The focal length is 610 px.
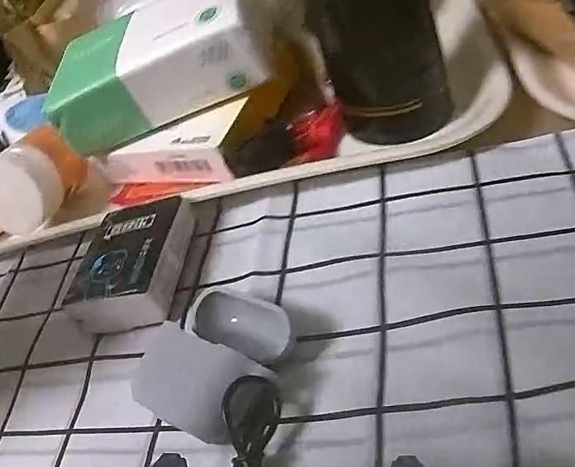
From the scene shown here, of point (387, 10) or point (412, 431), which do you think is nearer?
point (412, 431)

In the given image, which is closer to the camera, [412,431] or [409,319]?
[412,431]

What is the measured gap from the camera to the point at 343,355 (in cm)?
24.1

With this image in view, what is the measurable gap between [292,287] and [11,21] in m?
0.376

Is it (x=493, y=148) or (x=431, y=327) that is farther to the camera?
(x=493, y=148)

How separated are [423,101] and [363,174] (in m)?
0.052

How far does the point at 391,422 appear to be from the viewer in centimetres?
21.0

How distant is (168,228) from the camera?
1.002 ft

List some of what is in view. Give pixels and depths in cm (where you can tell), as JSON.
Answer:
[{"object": "grey soft pouch", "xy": [187, 383], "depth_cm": 22.8}, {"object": "coiled black USB cable", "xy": [253, 449]}, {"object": "tissue pack", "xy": [158, 69], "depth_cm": 33.2}, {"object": "white earbud case", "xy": [240, 325], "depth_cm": 25.1}]

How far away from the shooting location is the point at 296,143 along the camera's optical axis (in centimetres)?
34.6

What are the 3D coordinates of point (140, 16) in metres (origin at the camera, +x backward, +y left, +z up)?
(-0.368, 0.092, 0.139)

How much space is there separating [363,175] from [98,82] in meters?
0.158

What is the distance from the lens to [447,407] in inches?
8.13

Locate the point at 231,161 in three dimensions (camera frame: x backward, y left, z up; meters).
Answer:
(-0.344, 0.031, 0.041)

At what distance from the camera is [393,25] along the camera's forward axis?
299 mm

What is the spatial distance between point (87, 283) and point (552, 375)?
211 millimetres

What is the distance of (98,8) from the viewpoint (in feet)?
1.548

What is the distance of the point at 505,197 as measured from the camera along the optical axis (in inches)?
10.86
